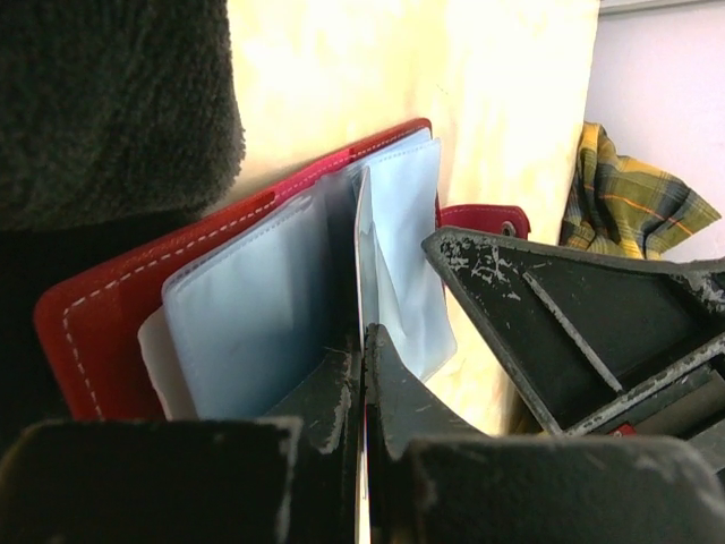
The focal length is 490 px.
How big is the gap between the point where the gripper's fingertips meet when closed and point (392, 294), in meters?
0.027

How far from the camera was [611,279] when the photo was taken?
0.512 ft

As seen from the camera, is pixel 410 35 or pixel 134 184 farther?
pixel 410 35

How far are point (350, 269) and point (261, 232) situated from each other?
0.043m

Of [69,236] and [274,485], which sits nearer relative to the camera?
[274,485]

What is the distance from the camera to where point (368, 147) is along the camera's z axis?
15.8cm

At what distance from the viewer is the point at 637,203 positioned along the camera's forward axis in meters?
0.475

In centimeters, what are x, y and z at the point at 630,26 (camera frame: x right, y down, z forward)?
(32.2, -29.5, 58.1)

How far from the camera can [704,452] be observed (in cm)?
13.1

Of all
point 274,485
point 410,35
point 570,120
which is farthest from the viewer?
point 570,120

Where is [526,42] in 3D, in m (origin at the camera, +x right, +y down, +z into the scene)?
(0.103, -0.144, 0.304)

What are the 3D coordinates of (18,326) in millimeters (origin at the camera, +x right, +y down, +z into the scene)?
(-51, 8, 72)

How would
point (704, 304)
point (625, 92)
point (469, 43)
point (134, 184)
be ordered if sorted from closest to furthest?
point (134, 184) → point (704, 304) → point (469, 43) → point (625, 92)

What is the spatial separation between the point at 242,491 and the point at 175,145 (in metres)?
0.053

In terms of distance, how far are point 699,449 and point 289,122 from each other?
14.1 cm

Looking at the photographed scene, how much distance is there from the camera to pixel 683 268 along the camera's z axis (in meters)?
0.145

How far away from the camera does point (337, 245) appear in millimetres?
138

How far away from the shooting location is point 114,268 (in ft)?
0.263

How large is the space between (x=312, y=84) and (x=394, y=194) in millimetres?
48

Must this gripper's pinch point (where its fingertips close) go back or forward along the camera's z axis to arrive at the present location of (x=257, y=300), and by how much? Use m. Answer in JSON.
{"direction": "back", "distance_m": 0.041}

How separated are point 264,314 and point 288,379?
21 millimetres

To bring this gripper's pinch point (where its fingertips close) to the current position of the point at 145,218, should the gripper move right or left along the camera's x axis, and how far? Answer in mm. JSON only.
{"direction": "left", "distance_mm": 40}

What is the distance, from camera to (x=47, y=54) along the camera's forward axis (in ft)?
0.139

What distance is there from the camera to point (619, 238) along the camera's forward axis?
480 mm

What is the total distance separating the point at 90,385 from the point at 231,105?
51 mm

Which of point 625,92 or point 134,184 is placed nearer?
point 134,184

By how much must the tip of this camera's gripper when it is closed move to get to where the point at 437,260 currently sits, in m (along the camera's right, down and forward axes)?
(0.026, -0.023, 0.023)
